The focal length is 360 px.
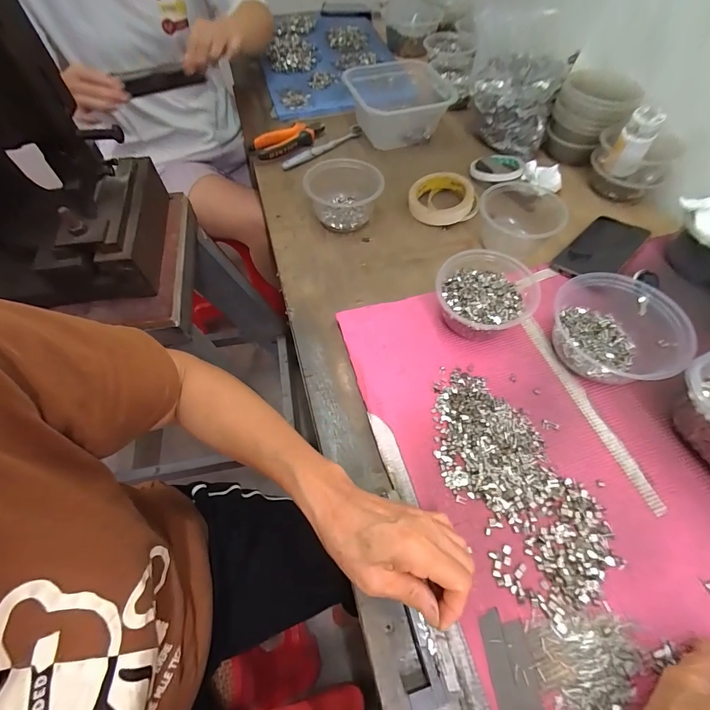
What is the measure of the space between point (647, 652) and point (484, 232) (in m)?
0.485

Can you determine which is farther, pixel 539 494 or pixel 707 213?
pixel 707 213

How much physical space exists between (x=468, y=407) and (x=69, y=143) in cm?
56.5

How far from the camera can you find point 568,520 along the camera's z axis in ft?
1.098

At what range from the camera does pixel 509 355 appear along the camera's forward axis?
1.419 ft

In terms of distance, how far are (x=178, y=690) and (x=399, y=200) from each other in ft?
2.205

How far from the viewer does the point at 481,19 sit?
1.845ft

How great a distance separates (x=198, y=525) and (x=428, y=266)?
46.2 cm

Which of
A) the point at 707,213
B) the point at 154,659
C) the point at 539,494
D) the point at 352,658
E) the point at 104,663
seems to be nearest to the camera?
the point at 104,663

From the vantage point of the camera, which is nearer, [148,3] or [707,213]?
[707,213]

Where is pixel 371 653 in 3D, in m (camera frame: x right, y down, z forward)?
(0.014, 0.248, 0.301)

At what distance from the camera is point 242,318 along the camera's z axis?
3.334 feet

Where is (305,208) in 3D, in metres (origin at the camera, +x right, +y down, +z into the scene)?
(-0.079, -0.233, 0.577)

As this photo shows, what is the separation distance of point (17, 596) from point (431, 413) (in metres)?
0.339

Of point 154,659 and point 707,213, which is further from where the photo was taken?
point 707,213

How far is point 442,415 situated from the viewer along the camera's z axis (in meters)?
0.391

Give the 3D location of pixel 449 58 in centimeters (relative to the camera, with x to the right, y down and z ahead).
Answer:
(20.4, -64.2, 78.6)

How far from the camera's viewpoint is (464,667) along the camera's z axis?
28.6 cm

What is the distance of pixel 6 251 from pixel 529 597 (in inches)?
28.99

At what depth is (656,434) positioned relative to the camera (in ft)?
1.243

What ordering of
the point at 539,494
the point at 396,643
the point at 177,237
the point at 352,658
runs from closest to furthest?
the point at 396,643 < the point at 539,494 < the point at 177,237 < the point at 352,658

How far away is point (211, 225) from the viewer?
0.832m

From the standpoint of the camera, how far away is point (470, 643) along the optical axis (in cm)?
29.3
